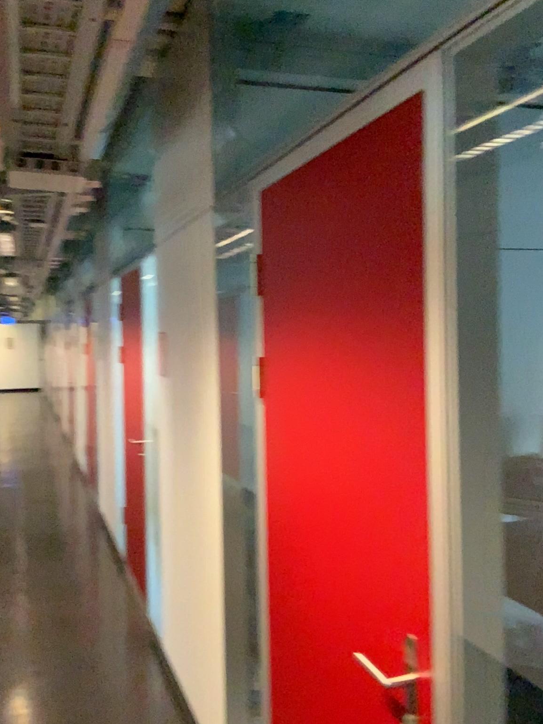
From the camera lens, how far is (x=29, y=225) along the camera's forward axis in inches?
147

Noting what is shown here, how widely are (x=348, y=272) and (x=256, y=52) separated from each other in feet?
5.18

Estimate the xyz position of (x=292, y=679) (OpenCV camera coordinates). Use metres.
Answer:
(0.05, 0.83, 1.99)

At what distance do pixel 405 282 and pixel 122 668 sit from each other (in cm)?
309

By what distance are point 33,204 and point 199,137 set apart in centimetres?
103

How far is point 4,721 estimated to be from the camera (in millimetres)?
3281

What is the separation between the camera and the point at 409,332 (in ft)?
4.38

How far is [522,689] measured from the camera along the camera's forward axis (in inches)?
119

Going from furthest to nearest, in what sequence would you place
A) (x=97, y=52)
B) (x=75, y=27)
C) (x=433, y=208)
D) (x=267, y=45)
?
(x=267, y=45)
(x=97, y=52)
(x=75, y=27)
(x=433, y=208)

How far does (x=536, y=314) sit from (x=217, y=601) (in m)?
2.75

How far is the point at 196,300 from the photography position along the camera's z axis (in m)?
2.85

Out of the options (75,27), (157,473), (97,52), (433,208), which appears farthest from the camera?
(157,473)

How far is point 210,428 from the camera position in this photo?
2.83 meters

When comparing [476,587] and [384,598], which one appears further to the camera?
[384,598]

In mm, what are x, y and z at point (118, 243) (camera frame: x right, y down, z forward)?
(-890, -688, 4365)

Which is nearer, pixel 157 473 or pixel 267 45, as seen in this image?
pixel 267 45

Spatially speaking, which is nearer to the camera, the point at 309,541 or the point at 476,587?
the point at 476,587

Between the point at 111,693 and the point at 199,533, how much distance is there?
3.74 ft

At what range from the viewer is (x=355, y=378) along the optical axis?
5.09ft

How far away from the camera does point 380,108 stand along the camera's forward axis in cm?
141

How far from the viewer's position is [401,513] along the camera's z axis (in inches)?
53.9

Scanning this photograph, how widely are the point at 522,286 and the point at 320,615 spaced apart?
3.22m

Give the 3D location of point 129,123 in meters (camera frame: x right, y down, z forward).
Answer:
(-0.80, -1.34, 4.20)
